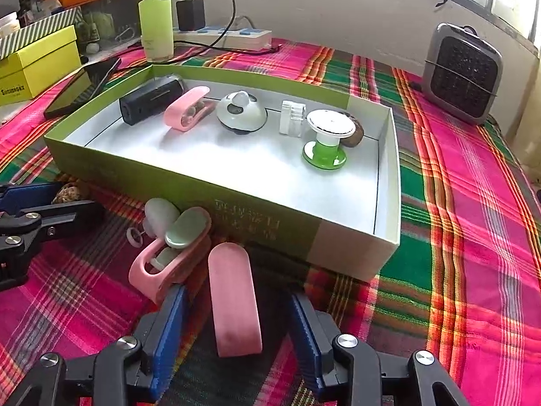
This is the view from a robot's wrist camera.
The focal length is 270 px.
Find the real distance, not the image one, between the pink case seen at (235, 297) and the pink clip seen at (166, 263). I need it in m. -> 0.038 m
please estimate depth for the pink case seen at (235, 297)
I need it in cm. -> 10.4 cm
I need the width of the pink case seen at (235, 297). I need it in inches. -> 0.7 in
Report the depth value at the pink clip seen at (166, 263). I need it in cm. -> 12.1 cm
